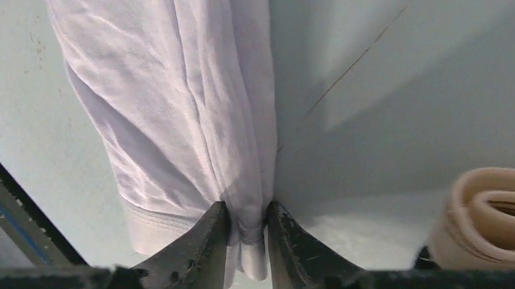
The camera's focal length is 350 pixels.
Looking down the gripper's axis, the fingertips are behind the white fabric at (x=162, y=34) by 3.5 centimeters.
Taken left-right from the claw, the white fabric is located 3.1 centimeters to the left.
